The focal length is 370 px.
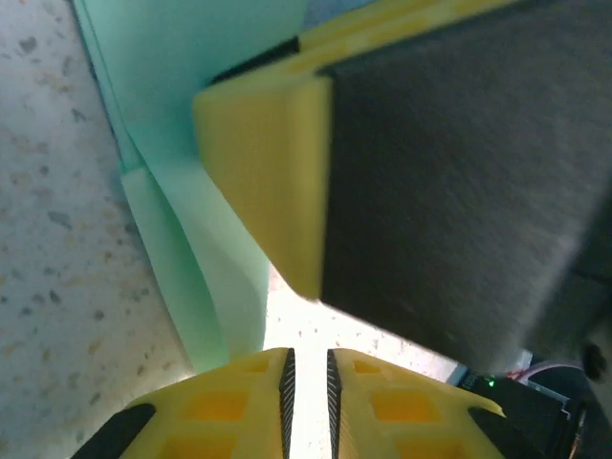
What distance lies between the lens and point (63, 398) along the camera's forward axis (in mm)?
73

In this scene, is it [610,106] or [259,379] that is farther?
[259,379]

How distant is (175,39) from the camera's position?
0.236 feet

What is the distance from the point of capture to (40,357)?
68mm

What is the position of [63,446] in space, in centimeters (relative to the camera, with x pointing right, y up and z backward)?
(-5.0, -4.5, -7.6)

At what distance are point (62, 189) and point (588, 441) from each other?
34.8cm

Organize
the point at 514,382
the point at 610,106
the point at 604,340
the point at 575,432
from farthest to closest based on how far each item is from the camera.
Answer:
the point at 514,382
the point at 575,432
the point at 604,340
the point at 610,106

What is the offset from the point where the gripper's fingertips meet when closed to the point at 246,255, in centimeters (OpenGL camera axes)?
(-1.7, 2.7, -0.7)

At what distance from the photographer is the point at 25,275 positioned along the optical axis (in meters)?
0.063

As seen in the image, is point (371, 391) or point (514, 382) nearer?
point (371, 391)

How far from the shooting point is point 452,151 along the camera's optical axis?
40 mm

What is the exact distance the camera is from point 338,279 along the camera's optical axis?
5.5cm

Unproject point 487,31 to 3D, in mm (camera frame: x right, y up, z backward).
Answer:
(17, 18, -34)

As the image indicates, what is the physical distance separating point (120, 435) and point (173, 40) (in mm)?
69

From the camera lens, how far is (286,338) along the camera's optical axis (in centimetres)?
12.2

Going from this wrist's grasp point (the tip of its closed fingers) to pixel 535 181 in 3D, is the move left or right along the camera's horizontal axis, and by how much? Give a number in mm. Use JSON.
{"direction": "right", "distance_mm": 24}

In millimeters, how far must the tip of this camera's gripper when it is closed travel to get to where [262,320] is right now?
24

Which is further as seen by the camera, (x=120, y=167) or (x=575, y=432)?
(x=575, y=432)

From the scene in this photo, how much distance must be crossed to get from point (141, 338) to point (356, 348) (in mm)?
100

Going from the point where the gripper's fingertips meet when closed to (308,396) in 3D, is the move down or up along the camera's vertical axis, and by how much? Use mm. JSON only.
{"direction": "down", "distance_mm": 29}

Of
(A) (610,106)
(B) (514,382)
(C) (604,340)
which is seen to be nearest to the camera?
(A) (610,106)

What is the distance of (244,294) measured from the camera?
103 millimetres

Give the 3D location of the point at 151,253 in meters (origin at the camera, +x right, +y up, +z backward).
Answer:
(-0.033, -0.005, -0.079)

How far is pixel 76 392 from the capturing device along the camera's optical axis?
7.5 cm

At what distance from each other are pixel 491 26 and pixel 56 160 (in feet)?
0.218

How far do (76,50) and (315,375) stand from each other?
12.3cm

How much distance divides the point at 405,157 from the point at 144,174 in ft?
0.178
